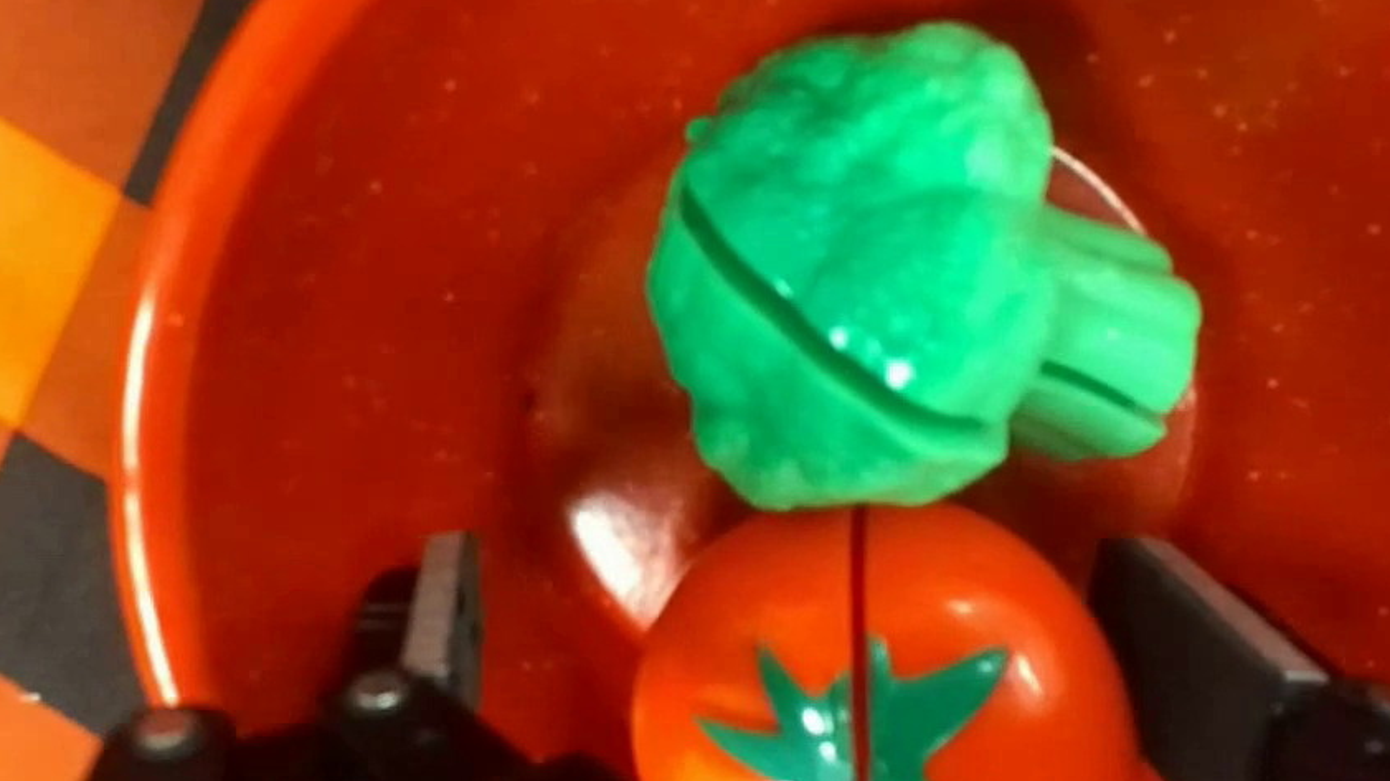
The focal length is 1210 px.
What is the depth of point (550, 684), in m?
0.185
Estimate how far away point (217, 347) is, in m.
0.146
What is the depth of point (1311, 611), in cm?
15.8
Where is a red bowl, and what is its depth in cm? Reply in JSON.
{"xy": [1304, 22], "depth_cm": 12.6}
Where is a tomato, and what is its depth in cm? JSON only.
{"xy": [968, 748], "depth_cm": 13.2}
